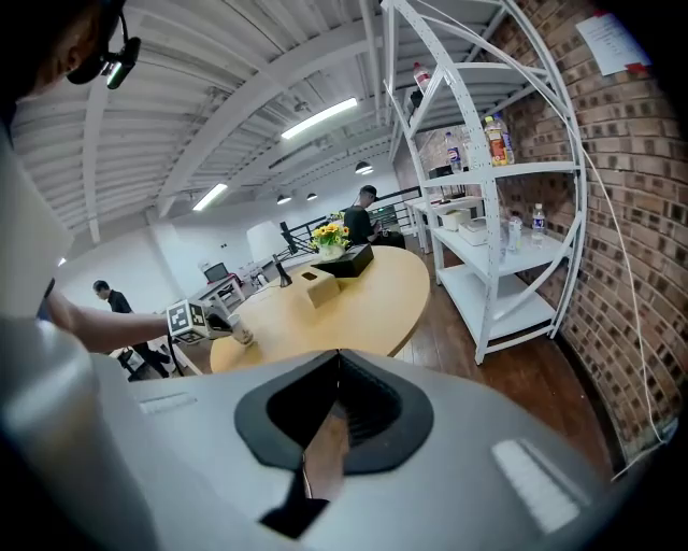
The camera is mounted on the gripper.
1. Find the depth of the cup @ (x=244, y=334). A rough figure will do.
0.4 m
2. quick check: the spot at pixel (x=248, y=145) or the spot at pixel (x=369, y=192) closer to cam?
the spot at pixel (x=369, y=192)
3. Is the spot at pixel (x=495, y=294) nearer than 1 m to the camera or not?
yep
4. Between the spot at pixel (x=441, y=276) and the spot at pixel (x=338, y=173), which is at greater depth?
the spot at pixel (x=338, y=173)
